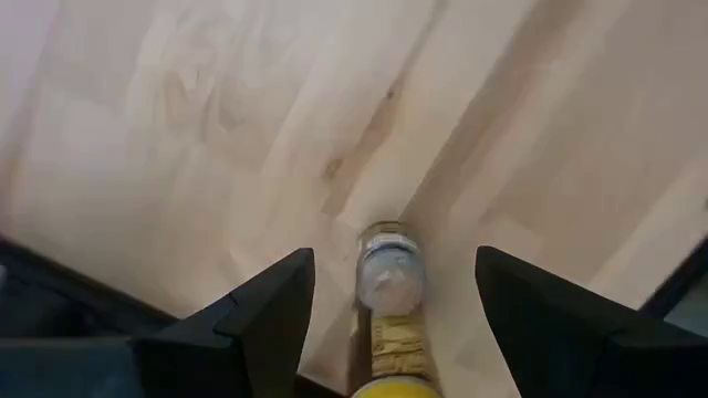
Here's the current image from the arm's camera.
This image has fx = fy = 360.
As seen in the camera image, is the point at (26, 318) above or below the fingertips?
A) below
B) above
A
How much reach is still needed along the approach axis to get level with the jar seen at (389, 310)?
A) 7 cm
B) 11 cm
A
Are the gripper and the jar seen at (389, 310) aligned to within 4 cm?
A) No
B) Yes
A
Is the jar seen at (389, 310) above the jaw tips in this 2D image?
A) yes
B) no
B
